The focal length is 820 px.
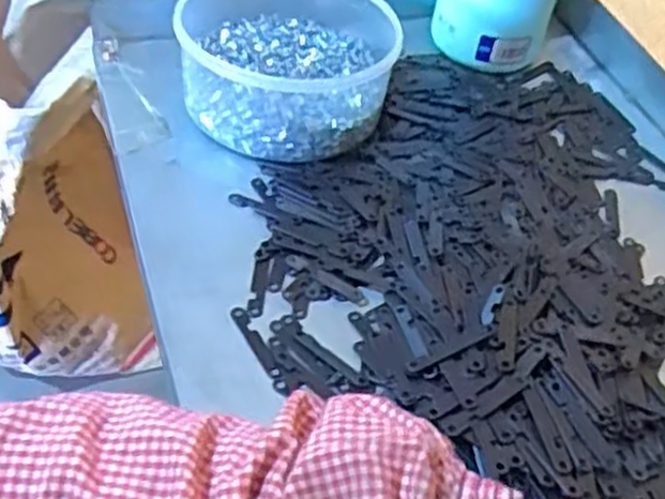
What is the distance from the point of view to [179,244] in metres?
0.490

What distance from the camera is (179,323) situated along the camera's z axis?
1.460 feet

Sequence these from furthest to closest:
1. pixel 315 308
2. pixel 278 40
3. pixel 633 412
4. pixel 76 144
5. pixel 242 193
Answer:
1. pixel 76 144
2. pixel 278 40
3. pixel 242 193
4. pixel 315 308
5. pixel 633 412

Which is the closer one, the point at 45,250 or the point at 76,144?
the point at 45,250

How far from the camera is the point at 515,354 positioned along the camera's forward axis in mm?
424

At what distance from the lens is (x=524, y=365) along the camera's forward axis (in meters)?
0.420

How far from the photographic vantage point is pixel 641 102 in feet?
2.163

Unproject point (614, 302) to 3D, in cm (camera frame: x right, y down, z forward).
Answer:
(16.2, 3.1, 46.6)

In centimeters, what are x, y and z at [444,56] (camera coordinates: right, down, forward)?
(9.2, -15.6, 66.8)

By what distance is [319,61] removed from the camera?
60.4 centimetres

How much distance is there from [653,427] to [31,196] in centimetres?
107.4

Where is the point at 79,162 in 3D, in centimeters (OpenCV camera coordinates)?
(-44.2, -15.1, 144.8)

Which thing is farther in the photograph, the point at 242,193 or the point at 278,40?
the point at 278,40

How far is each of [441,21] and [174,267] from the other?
317 mm

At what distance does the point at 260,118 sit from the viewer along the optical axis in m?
0.533

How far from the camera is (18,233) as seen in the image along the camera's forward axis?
4.111ft

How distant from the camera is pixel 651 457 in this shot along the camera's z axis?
40.2 centimetres

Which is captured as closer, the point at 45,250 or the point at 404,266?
the point at 404,266

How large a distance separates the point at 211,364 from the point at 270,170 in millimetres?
163

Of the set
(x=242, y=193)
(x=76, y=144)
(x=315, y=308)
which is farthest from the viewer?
(x=76, y=144)

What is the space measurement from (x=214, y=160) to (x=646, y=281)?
0.946 feet

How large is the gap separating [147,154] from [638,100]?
1.288 ft

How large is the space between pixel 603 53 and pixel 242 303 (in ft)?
1.313
